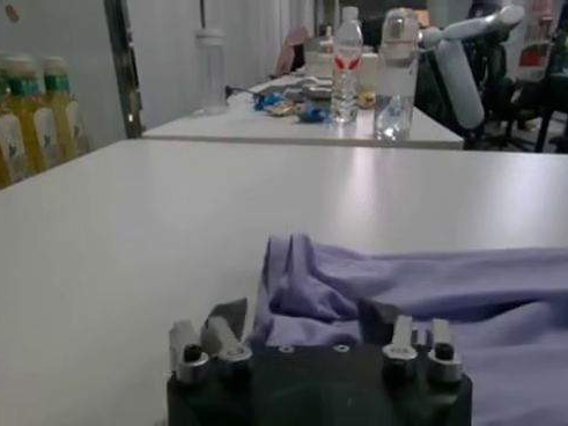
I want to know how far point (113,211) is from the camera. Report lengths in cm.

37.9

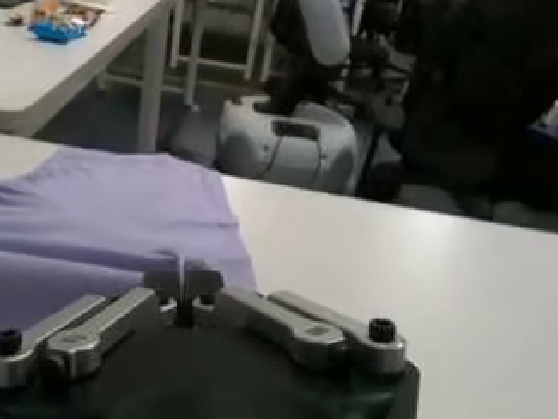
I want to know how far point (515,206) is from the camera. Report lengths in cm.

123.6

